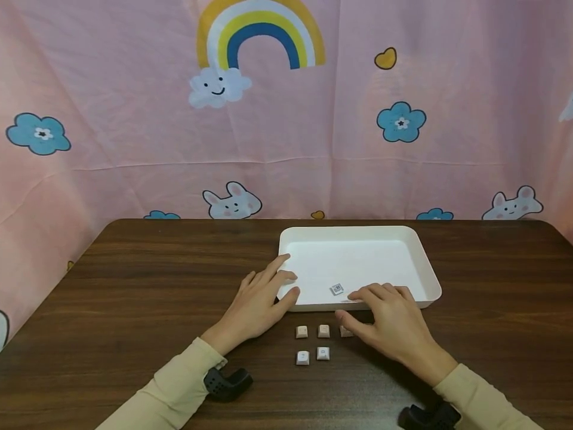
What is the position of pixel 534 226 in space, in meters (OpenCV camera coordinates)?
(0.569, 0.029, 0.601)

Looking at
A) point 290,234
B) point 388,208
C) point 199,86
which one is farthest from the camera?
point 388,208

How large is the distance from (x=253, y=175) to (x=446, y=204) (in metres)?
0.423

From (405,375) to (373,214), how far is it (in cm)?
35.7

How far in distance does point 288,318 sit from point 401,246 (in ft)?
0.877

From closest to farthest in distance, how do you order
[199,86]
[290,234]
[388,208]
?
[199,86]
[290,234]
[388,208]

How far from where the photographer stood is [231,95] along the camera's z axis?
476 millimetres

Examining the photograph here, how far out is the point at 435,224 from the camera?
624 mm

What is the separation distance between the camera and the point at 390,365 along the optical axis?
0.396m

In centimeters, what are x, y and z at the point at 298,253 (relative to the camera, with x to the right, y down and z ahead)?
(2.4, 8.4, 55.7)

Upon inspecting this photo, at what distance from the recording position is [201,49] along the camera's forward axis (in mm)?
430

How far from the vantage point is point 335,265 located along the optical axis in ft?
1.826

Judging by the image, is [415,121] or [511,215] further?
[511,215]

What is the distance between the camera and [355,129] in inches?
19.78

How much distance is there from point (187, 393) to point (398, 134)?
0.527m

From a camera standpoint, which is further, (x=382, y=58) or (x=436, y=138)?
(x=436, y=138)

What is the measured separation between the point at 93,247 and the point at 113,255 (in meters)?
0.062

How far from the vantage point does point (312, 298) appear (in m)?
0.561

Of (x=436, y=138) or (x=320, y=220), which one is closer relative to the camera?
(x=436, y=138)

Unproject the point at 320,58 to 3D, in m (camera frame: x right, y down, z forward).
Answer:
(0.051, -0.263, 0.431)

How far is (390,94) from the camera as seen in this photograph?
0.456 m

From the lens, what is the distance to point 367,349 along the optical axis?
16.51 inches

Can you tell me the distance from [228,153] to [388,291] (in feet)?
1.259
